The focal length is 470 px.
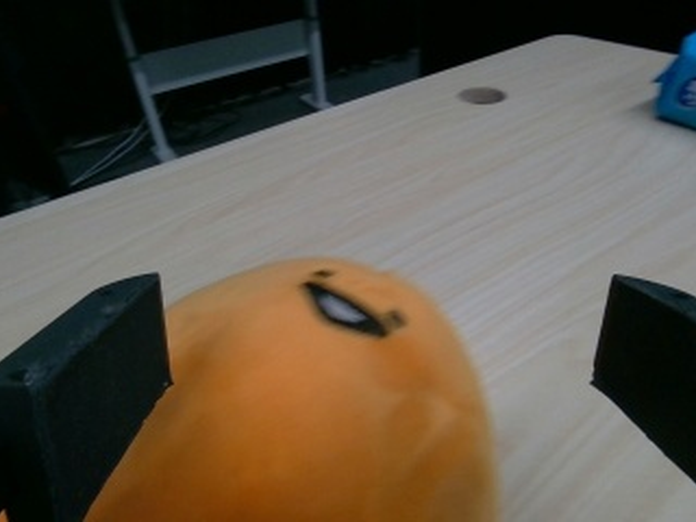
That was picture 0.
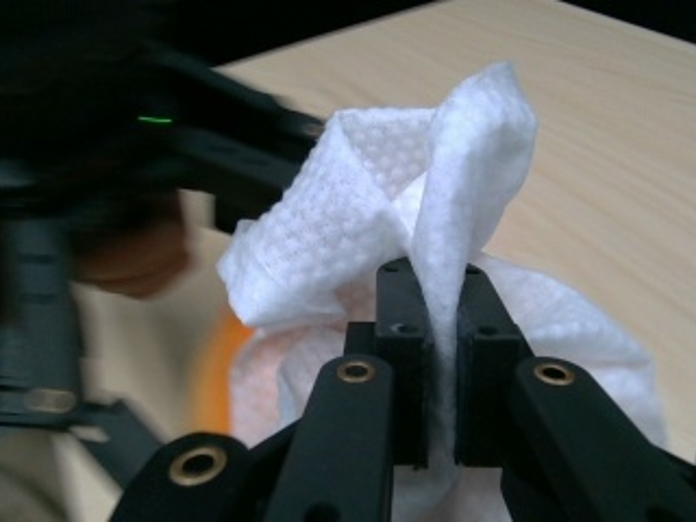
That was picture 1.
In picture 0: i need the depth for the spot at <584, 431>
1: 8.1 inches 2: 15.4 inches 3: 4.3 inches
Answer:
1
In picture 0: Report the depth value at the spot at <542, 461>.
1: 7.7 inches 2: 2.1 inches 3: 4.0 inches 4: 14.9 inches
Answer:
1
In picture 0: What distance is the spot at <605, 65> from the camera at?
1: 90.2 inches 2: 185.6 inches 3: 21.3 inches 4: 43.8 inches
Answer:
3
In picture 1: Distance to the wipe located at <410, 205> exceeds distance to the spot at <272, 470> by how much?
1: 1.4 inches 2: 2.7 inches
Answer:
1
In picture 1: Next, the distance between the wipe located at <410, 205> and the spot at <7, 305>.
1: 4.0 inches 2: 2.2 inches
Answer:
1
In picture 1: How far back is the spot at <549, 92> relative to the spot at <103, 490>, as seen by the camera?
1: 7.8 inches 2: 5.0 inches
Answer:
1
